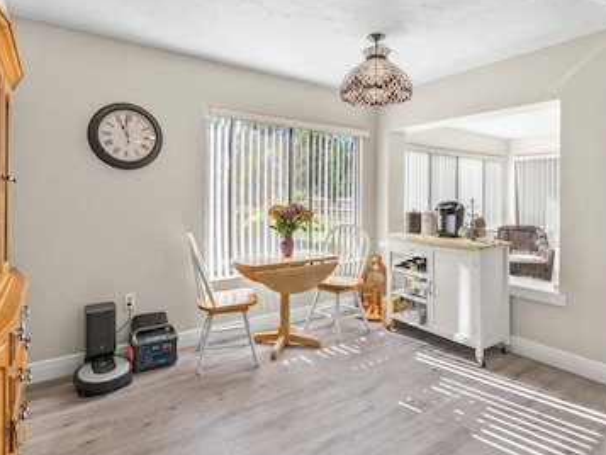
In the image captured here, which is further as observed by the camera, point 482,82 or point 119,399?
point 482,82

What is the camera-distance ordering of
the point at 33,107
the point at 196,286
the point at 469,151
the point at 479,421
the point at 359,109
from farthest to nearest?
the point at 469,151
the point at 359,109
the point at 196,286
the point at 33,107
the point at 479,421

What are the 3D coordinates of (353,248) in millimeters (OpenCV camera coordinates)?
(560, 193, 4277)

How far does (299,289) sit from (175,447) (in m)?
1.38

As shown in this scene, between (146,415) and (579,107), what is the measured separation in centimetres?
335

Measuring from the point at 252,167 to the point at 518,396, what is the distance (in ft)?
8.74

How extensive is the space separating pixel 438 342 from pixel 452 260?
78cm

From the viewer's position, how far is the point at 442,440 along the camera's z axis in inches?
83.8

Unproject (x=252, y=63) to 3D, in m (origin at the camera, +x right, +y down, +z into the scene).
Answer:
(-0.41, -1.41, 3.37)

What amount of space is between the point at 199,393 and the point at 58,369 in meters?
1.03

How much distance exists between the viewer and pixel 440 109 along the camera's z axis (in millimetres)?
3632

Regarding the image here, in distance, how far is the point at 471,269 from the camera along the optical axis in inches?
119

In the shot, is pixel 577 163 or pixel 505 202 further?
pixel 505 202

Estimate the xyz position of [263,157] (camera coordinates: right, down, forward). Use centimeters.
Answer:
(-34, -67, 373)

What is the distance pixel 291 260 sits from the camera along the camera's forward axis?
327cm

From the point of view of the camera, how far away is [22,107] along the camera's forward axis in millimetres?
2729

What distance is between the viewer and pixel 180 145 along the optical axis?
130 inches

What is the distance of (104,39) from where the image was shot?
9.62ft

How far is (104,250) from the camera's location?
3.07 m

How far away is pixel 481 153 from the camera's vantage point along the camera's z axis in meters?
5.73

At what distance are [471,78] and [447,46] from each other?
24.4 inches

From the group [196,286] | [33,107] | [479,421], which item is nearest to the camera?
[479,421]

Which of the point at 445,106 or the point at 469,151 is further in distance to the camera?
the point at 469,151
